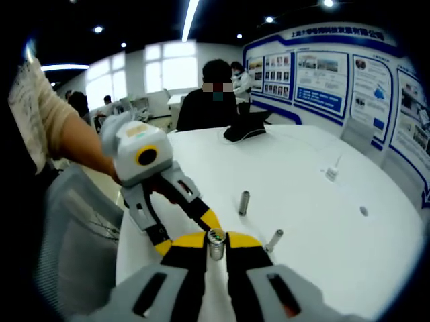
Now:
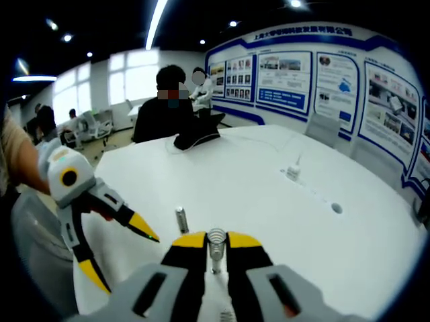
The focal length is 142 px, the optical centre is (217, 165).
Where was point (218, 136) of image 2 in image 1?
[263, 132]
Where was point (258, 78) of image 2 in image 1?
[296, 77]
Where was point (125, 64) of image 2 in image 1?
[161, 54]
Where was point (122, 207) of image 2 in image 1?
moved
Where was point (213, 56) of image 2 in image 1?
[251, 50]
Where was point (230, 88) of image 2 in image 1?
[269, 84]
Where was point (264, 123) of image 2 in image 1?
[301, 122]
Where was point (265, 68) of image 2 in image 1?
[303, 67]
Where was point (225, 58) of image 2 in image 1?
[263, 53]
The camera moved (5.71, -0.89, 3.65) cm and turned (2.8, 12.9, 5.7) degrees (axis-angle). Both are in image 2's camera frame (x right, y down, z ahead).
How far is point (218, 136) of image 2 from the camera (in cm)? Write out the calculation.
Same point in image 1: (263, 132)
Lens distortion: small
Corrected for the turn = (263, 132) rotated by (-2.8, -12.9, -5.7) degrees = (226, 138)
Parallax in x = 226 - 218 = 8 px, too small to triangulate
Depth ≈ 66.7 cm
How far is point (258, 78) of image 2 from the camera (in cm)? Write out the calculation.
Same point in image 1: (296, 77)
Lens distortion: too large to triangulate
Depth ≈ 232.9 cm
